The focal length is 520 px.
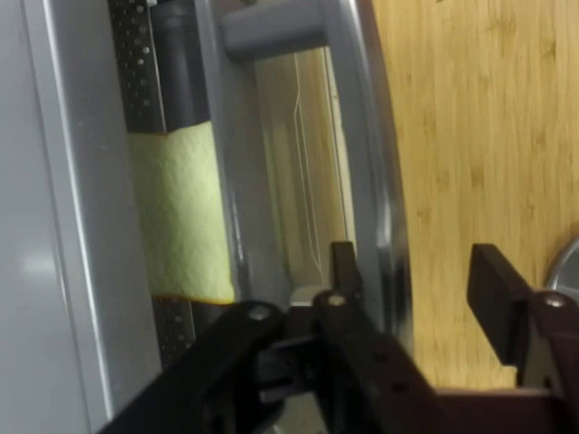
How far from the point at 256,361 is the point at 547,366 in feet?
0.193

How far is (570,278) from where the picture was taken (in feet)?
1.117

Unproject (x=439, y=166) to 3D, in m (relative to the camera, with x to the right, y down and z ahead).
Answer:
(0.111, -0.037, 0.374)

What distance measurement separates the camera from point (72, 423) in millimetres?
199

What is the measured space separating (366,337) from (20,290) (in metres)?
0.150

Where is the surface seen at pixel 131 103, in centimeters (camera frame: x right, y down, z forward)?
(-11.0, -8.0, 37.1)

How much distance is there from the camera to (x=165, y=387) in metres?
0.096

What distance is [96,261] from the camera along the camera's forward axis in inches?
7.37

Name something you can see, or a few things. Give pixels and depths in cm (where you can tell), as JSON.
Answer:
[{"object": "handle", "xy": [368, 133], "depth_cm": 13.8}, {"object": "slice", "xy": [181, 212], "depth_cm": 33.7}, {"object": "door", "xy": [241, 162]}]

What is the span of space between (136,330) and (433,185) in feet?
0.825

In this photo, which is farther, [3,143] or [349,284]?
[3,143]

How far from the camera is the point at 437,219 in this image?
14.94 inches

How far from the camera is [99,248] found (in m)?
0.188

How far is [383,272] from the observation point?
5.59 inches

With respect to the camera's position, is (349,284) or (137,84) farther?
(137,84)

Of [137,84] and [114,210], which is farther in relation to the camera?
[137,84]

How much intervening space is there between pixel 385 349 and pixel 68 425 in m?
0.152

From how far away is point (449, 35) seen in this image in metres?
0.360
